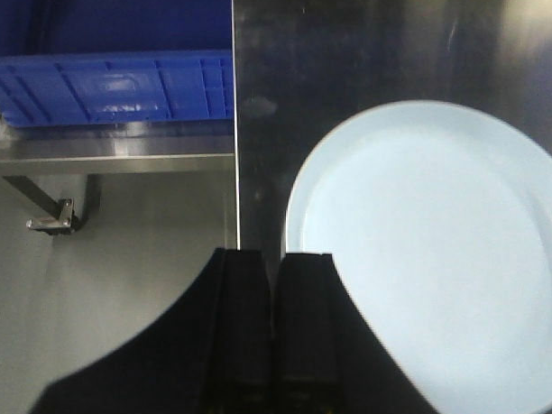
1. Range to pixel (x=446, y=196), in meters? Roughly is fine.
Approx. 0.28 meters.
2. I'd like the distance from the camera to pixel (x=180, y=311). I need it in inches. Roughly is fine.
Approx. 3 inches.
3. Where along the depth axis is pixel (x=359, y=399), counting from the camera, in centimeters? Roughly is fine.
Approx. 7 centimeters.
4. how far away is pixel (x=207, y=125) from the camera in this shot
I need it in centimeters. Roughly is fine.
Approx. 75 centimeters.
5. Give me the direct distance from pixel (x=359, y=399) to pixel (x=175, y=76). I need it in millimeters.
Approx. 638 millimeters.
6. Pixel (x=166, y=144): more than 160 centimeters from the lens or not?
No.
